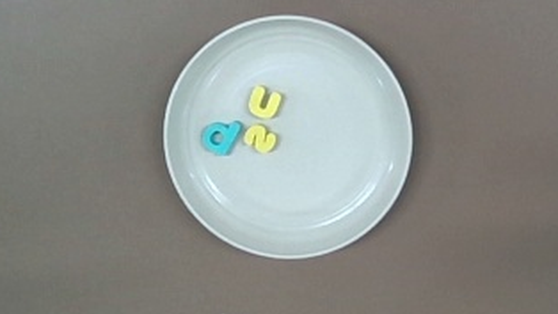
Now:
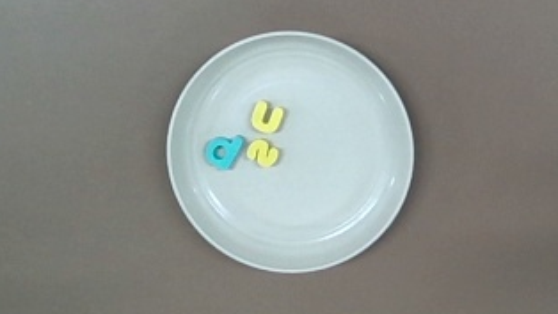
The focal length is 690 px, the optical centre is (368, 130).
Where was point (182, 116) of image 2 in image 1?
[178, 101]
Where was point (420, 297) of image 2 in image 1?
[418, 283]
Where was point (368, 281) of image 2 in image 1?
[367, 267]
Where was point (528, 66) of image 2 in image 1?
[528, 51]
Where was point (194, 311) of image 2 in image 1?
[192, 297]
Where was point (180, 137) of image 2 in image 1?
[177, 122]
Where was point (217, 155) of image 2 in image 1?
[214, 140]
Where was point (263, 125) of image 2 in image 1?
[261, 110]
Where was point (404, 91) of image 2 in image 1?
[402, 76]
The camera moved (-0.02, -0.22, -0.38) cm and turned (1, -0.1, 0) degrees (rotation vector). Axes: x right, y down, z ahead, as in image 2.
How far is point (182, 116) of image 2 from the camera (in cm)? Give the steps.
Same point in image 1: (178, 101)
Lens distortion: small
With the camera's turn undone = (178, 101) rotated by (-1, 0.1, 0) degrees = (179, 113)
Disparity in x = 179 − 182 = -3 px, too small to triangulate
Depth ≈ 55.0 cm
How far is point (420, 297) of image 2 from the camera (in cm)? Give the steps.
Same point in image 1: (418, 283)
Lens distortion: small
With the camera's turn undone = (418, 283) rotated by (-1, 0.1, 0) degrees = (419, 296)
Disparity in x = 419 − 420 = -1 px, too small to triangulate
Depth ≈ 60.0 cm
